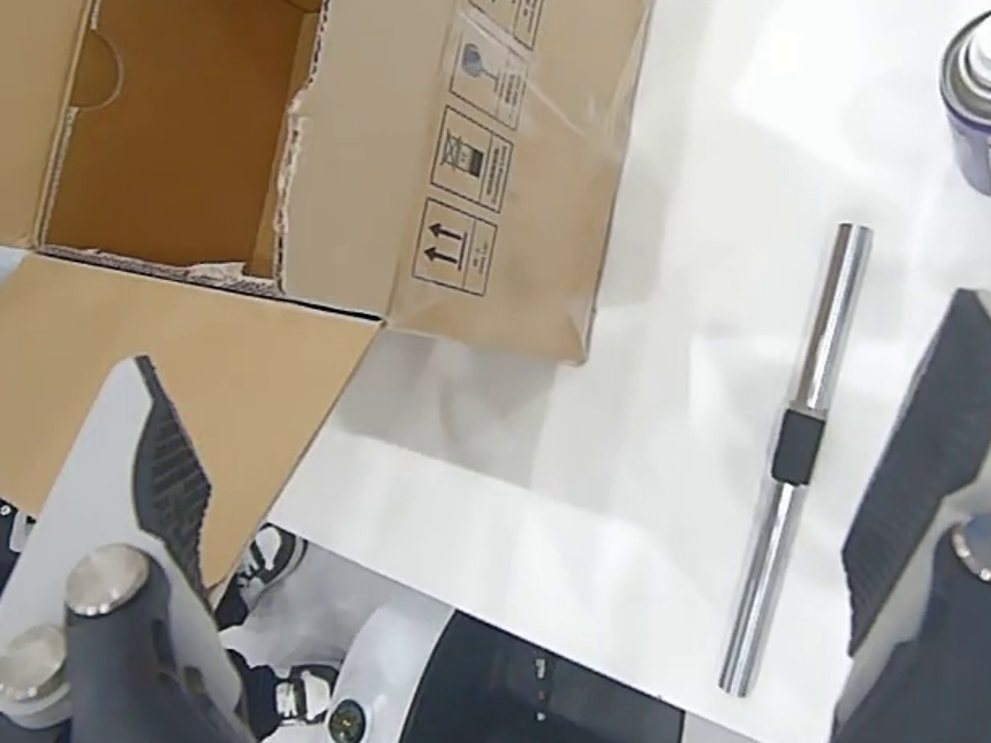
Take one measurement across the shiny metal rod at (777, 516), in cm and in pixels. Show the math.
Physical size ≈ 22.1 cm
Edges: (732, 693), (853, 224)
Size in pixels = √((853 − 732)² + (693 − 224)²) = 484 px
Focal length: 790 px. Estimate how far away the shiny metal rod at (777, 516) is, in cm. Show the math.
Depth = focal length × physical size ÷ size in pixels = 790 × 22.1 ÷ 484 = 36.1 cm
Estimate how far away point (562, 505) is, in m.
0.431
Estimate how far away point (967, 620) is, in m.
0.071
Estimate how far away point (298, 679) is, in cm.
113.3
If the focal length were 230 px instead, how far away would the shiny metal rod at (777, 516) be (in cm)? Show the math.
Depth = focal length × physical size ÷ size in pixels = 230 × 22.1 ÷ 484 = 10.5 cm
